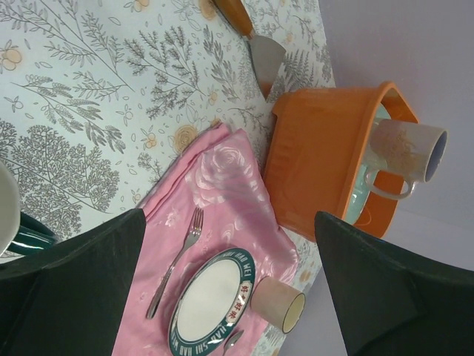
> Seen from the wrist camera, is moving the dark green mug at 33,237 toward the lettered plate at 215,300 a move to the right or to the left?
Right.
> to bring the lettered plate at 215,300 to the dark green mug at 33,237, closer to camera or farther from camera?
Closer.
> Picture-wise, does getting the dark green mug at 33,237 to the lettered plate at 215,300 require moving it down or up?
Down.
